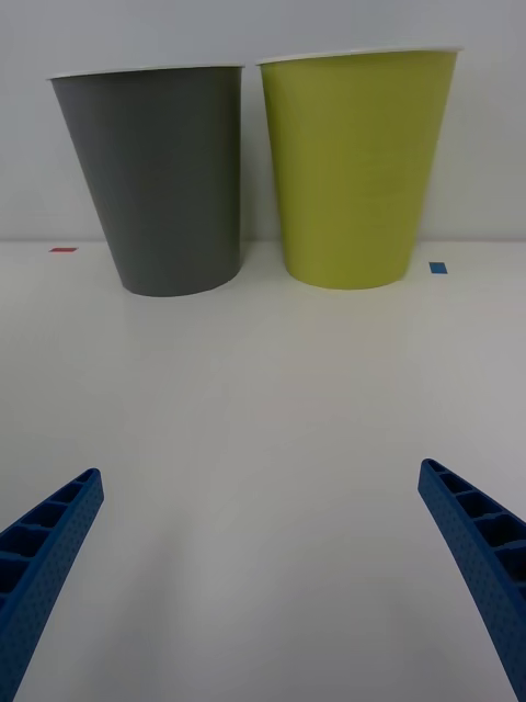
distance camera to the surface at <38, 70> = 571 millimetres.
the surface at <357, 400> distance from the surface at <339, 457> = 62 millimetres.
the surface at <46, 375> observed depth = 386 millimetres.
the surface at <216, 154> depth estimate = 446 millimetres.
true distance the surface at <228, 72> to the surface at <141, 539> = 419 millimetres.
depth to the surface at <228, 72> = 417 millimetres.
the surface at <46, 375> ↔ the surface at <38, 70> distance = 452 millimetres.
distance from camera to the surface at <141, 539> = 240 millimetres.
